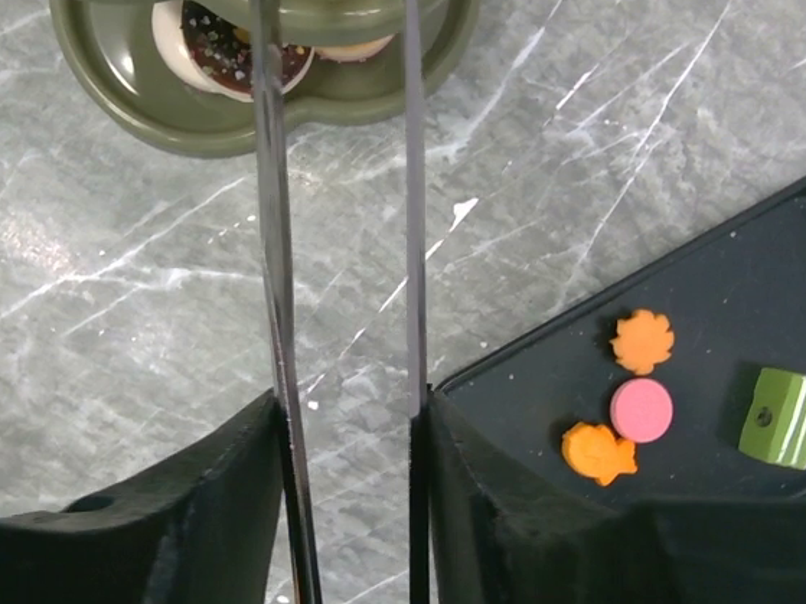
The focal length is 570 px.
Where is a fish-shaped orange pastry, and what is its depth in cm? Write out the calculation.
Position in the image: (601, 456)
Endpoints: (585, 476), (612, 433)
Apparent span = √((612 - 585)² + (476 - 433)²) = 51 px
Physical span ≈ 3.5 cm
Distance = focal length × physical span / apparent span = 570 × 3.5 / 51 = 39.1 cm
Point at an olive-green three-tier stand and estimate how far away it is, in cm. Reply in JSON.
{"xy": [101, 23], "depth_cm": 32.5}
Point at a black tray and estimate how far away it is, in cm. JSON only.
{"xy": [740, 290], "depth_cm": 40.0}
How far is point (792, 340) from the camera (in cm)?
41.0
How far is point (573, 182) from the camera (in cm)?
37.6
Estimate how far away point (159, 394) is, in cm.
36.8
